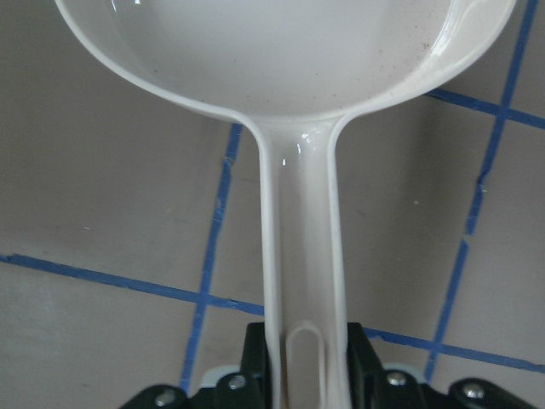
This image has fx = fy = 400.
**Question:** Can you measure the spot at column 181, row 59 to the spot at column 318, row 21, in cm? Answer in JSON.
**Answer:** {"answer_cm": 7.6}

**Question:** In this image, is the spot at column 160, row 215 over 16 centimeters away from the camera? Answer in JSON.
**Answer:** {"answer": true}

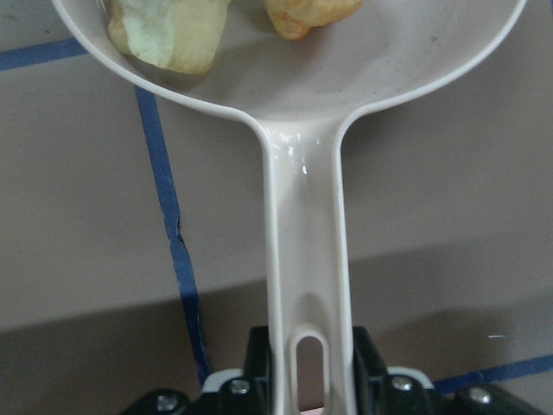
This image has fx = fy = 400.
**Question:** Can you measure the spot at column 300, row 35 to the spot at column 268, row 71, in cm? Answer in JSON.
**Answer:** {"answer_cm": 2.5}

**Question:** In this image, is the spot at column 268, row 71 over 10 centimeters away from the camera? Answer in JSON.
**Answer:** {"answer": true}

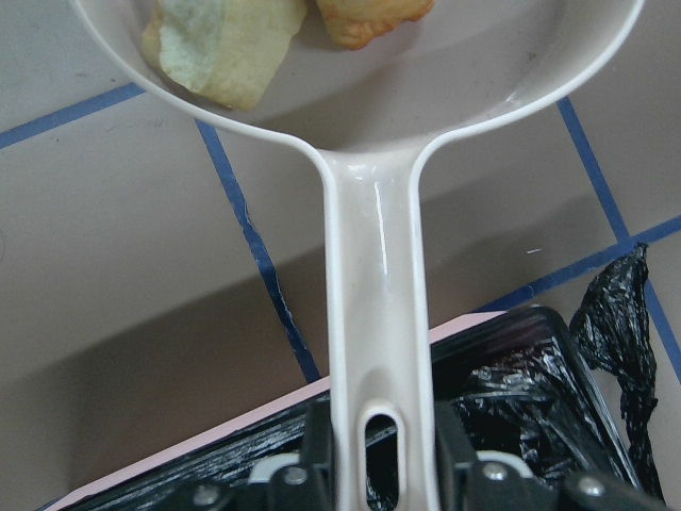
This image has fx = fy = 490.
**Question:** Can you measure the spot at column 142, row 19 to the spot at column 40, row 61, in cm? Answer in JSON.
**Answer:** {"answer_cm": 19.8}

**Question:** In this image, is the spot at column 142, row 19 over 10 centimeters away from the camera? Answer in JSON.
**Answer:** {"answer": true}

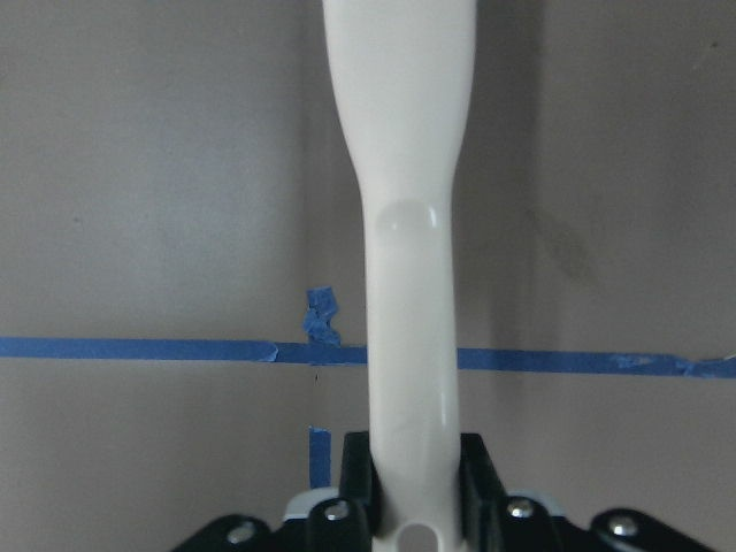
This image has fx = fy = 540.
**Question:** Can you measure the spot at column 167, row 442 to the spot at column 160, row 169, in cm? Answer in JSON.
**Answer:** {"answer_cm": 12.6}

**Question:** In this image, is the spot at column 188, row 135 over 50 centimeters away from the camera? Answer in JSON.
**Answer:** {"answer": false}

